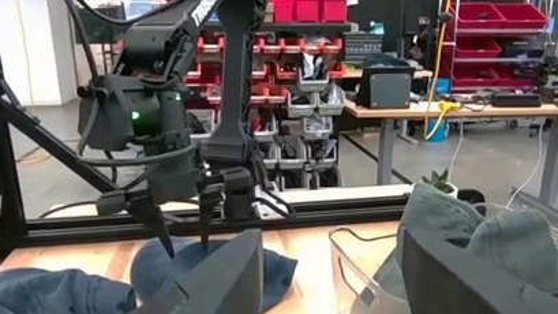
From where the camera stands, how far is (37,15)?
16.077 ft

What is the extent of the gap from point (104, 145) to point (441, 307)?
42.5cm

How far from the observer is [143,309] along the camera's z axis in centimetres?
6.7

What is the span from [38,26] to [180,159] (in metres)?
5.309

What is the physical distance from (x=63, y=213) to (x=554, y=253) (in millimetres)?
752

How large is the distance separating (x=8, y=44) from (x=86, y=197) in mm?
2934

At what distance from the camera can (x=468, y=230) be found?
0.492m

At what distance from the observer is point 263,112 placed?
2.421 meters

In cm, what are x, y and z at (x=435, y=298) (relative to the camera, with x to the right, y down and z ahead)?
(3.0, 2.7, 8.3)

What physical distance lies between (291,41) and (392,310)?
6.644 feet

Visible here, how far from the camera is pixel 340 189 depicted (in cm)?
91.5

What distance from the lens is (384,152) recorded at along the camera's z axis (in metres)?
2.815

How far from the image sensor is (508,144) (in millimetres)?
4520

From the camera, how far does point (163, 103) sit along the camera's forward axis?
0.485 meters

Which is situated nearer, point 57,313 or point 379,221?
point 57,313

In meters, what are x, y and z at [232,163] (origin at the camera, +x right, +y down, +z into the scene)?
(-0.073, 0.010, 0.698)

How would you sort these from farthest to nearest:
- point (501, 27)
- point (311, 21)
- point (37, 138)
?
point (501, 27), point (311, 21), point (37, 138)

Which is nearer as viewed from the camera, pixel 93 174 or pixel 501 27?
pixel 93 174

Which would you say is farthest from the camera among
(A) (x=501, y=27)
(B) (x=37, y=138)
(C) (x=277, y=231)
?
(A) (x=501, y=27)

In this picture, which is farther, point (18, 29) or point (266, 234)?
point (18, 29)

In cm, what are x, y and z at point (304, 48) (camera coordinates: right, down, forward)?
(13.2, -54.8, 225.4)

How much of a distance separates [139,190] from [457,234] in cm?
36.2

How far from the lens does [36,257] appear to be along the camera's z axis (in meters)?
0.665
